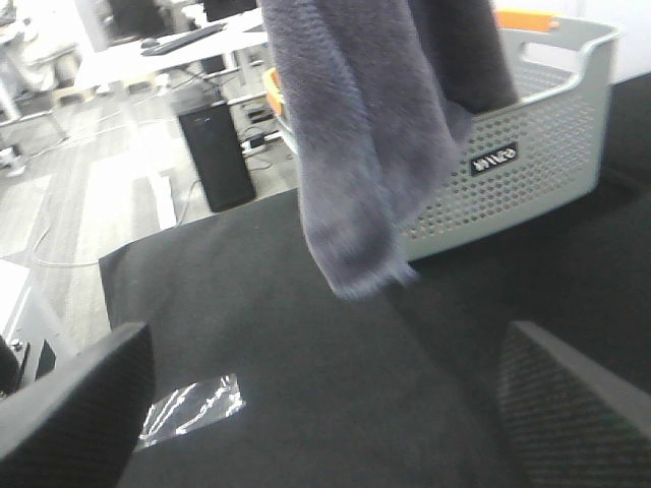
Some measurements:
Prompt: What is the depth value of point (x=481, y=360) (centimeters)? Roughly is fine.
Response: approx. 42 centimeters

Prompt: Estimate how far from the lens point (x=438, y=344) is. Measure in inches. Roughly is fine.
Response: approx. 17 inches

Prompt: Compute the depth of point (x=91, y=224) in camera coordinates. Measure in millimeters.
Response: approx. 2230 millimeters

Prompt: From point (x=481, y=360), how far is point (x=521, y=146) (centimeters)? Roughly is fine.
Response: approx. 21 centimeters

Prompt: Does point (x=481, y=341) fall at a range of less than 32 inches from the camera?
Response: yes

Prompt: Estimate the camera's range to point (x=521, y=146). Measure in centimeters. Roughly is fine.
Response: approx. 50 centimeters

